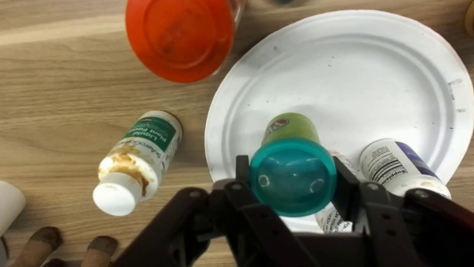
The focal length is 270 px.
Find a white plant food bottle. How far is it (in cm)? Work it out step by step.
Pixel: (134, 166)
Endpoints: (116, 144), (160, 183)
Size in pixels = √((160 − 116)² + (183 − 144)²) = 59 px
Real size ≈ 4.1 cm
Distance from the camera = focal length × real size ÷ size in pixels = 270 × 4.1 ÷ 59 = 18.8 cm
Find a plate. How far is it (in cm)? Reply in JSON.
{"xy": [357, 69], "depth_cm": 21.4}
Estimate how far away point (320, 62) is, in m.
0.21
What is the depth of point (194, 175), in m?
0.28
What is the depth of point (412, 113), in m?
0.23
